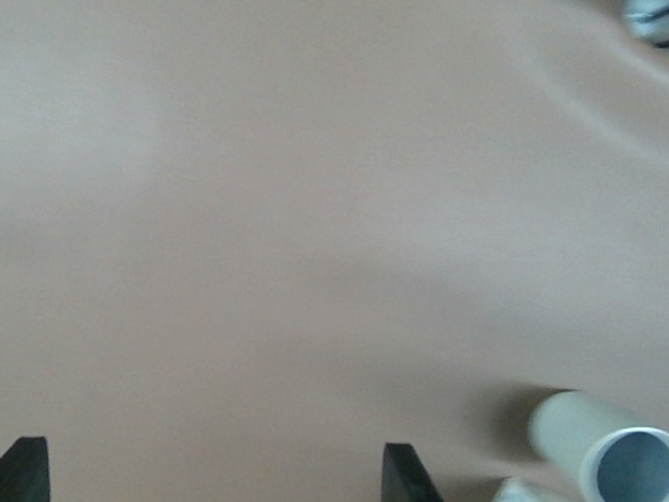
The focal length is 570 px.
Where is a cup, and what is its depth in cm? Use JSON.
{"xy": [633, 469], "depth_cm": 51.2}
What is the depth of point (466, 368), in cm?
54.8
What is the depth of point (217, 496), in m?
0.556
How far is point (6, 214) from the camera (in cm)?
52.0
